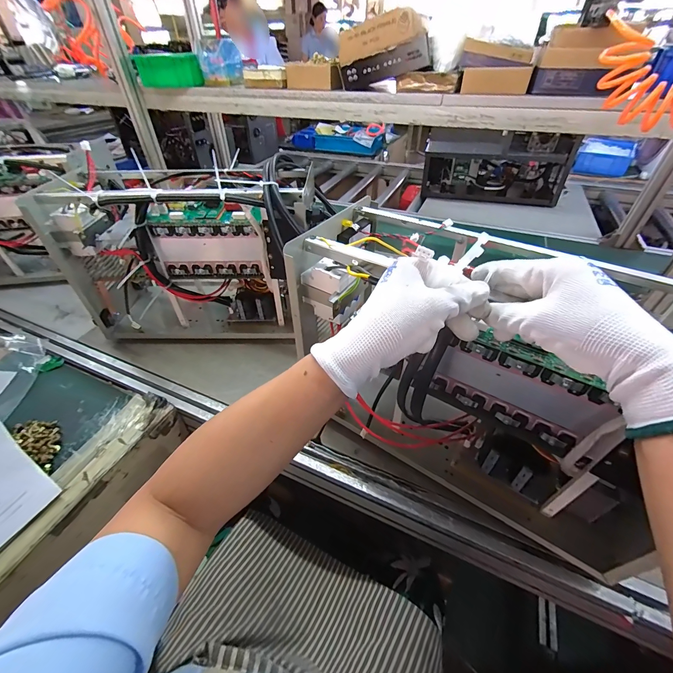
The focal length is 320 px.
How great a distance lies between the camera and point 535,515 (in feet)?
1.40

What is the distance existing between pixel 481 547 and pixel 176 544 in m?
0.37

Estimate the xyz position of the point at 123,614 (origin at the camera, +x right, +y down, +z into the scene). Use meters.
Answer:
(-0.127, 0.165, 0.196)

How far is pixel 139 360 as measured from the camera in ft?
2.22

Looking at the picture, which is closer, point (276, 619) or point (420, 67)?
point (276, 619)

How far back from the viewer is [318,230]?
39.9 centimetres

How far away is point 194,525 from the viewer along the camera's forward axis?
0.820ft

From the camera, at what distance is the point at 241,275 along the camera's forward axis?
2.042ft

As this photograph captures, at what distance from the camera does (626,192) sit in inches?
53.82

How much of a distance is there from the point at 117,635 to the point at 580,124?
0.97m

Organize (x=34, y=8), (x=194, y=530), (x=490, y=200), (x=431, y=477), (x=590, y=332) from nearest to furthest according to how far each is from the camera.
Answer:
(x=590, y=332), (x=194, y=530), (x=431, y=477), (x=490, y=200), (x=34, y=8)

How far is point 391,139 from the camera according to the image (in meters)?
2.16

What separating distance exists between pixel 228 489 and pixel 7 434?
0.52 m

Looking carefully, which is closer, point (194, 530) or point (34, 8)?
point (194, 530)

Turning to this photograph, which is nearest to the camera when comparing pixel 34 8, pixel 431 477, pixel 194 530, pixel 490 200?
pixel 194 530

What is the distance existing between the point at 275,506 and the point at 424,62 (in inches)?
40.11

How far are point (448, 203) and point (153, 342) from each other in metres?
1.23

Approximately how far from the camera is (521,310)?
242 mm

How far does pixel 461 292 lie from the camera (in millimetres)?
246

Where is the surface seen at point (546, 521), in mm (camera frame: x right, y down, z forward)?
(270, 236, 419)

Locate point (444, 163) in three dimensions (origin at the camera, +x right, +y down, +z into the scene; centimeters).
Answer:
(45.2, -72.6, 130.2)

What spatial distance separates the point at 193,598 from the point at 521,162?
5.303ft
